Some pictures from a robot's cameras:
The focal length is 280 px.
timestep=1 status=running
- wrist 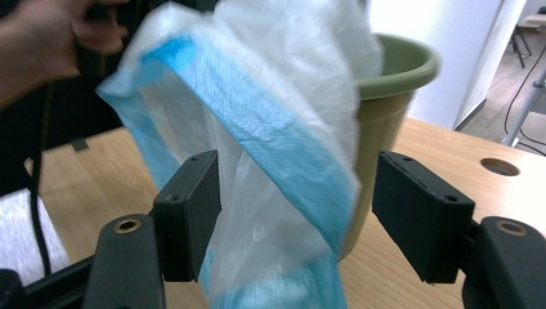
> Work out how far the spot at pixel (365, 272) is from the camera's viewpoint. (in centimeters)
27.6cm
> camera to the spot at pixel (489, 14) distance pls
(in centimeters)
138.9cm
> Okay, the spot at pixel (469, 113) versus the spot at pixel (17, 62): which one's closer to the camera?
the spot at pixel (17, 62)
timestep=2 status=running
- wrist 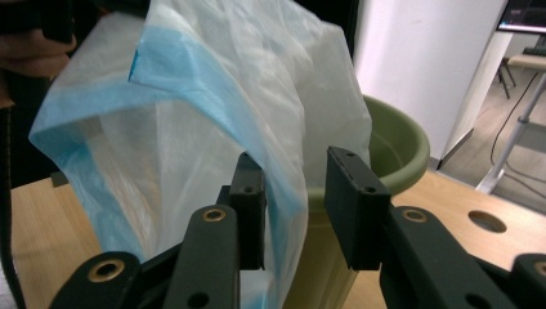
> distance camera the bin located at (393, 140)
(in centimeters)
25.6cm
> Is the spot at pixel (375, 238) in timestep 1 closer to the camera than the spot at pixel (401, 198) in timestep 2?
yes
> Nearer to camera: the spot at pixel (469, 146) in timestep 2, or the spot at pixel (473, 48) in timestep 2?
the spot at pixel (473, 48) in timestep 2
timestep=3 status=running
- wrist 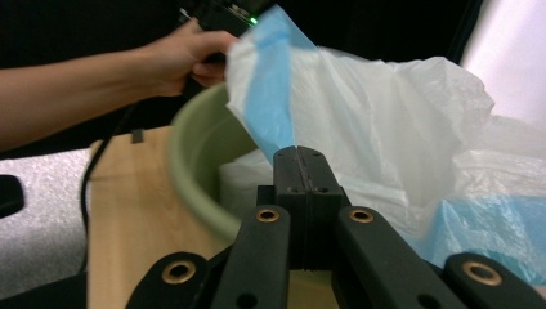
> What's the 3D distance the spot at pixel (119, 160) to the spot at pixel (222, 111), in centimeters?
31.2cm
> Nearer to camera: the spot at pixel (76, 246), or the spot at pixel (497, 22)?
the spot at pixel (76, 246)
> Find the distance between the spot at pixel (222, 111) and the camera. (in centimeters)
23.5cm
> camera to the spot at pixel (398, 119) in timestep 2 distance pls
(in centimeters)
25.2cm
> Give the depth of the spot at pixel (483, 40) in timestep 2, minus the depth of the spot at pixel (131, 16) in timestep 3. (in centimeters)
42.5cm
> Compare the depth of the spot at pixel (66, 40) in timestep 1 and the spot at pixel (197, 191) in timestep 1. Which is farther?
the spot at pixel (66, 40) in timestep 1
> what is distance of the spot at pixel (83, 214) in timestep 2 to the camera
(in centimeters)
39.5cm
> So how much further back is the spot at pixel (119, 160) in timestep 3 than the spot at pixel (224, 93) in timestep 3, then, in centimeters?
22.7cm
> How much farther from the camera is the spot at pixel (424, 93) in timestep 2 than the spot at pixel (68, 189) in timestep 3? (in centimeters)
42.8cm
